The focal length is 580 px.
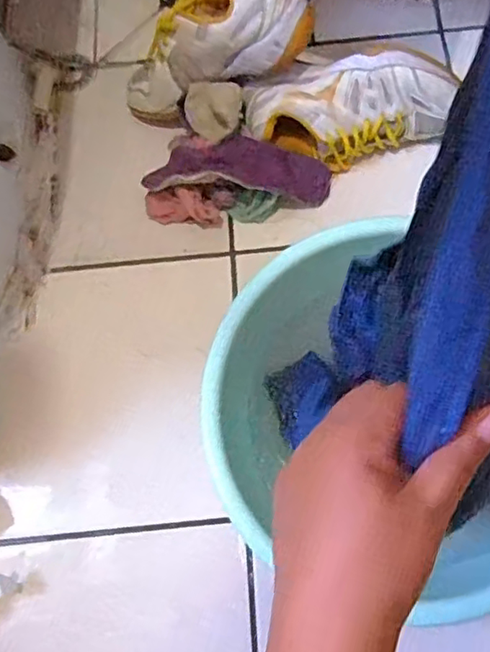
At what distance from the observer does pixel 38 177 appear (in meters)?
0.78

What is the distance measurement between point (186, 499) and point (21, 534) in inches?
6.88

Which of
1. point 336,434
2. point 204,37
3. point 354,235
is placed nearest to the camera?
point 336,434

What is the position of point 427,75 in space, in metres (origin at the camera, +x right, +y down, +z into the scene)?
(0.206, -0.283, 0.631)

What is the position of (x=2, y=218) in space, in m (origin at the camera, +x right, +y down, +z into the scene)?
(-0.291, -0.130, 0.737)

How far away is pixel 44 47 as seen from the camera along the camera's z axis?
857mm

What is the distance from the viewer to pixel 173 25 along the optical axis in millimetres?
652

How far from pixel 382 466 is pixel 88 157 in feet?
2.24

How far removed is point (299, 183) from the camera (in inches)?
27.54

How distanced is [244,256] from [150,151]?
0.21 metres

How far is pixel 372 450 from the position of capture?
0.816 feet

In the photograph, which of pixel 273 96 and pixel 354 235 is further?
pixel 273 96

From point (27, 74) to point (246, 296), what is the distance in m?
0.50

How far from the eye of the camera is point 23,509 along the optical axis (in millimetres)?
663

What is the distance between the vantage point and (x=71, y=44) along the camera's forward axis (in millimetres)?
872

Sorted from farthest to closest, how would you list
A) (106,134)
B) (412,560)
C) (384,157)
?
(106,134) → (384,157) → (412,560)

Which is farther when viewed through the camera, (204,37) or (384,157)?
(384,157)

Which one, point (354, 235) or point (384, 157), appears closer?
point (354, 235)

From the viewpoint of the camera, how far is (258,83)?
68.8cm

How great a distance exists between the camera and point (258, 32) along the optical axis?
0.62 m

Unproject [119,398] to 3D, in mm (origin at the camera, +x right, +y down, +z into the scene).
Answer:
(-150, 88, 719)

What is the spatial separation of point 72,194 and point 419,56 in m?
0.47

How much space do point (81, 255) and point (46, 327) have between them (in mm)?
99
